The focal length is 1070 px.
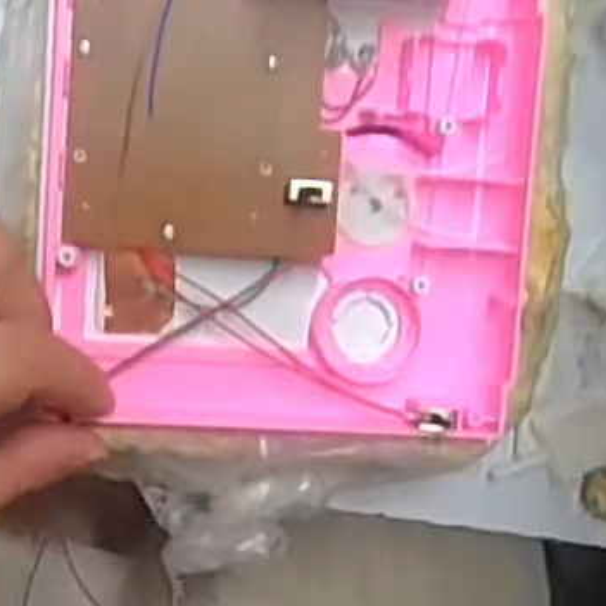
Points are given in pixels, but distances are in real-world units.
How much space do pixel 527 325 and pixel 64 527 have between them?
21.8cm

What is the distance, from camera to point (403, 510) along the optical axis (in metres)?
0.35

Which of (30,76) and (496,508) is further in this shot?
(496,508)

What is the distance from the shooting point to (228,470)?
30.7 centimetres

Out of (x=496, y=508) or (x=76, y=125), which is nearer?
(x=76, y=125)

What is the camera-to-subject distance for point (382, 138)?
0.31 metres

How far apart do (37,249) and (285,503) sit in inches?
4.06

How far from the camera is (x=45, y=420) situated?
28.2cm

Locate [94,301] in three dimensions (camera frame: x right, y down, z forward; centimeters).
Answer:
(-5.9, 0.0, 29.9)

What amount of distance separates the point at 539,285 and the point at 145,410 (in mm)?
117

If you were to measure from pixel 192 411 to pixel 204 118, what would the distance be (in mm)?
82

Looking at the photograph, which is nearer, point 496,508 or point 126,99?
point 126,99

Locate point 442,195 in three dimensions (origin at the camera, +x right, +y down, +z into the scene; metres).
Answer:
(0.040, -0.031, 0.312)

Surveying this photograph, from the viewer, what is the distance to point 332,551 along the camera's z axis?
43.6 centimetres

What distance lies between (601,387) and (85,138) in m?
0.19

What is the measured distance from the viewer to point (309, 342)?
1.021 feet

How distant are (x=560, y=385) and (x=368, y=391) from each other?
0.260 ft

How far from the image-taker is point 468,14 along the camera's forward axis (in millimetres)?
307

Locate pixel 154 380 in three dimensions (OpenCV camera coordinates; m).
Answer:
(-0.042, 0.022, 0.299)

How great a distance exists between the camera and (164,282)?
0.980ft

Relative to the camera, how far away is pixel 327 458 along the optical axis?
30.9 centimetres
